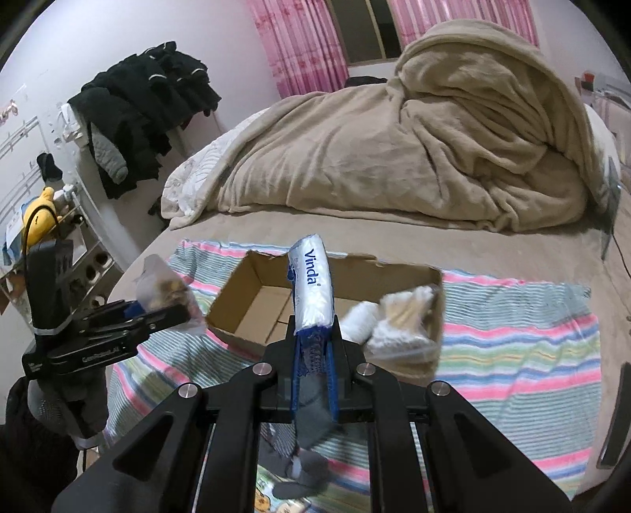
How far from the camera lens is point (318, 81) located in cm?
221.2

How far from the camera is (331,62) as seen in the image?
1.99 m

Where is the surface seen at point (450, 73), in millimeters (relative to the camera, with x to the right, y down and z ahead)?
(237, -316, 273)

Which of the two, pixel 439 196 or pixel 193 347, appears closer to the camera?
pixel 193 347

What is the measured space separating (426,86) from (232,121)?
2191mm

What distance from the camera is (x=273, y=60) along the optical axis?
217.4cm

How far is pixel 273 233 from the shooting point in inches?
20.51

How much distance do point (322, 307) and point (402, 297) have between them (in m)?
0.17

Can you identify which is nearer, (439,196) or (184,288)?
(184,288)

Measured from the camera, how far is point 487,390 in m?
0.17

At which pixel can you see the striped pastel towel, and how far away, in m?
[513,335], 0.200 m

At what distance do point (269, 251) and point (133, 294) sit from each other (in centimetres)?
42.8

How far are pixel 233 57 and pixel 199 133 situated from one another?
1156mm

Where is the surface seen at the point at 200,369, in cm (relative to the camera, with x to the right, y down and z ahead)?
(-14.9, 14.8, 27.6)

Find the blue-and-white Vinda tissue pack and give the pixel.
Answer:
(311, 288)

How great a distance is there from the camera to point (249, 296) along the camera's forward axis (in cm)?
33.8

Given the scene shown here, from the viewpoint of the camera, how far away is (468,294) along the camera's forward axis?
0.26m

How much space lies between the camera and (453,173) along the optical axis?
345mm

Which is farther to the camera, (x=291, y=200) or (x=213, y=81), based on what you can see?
(x=213, y=81)
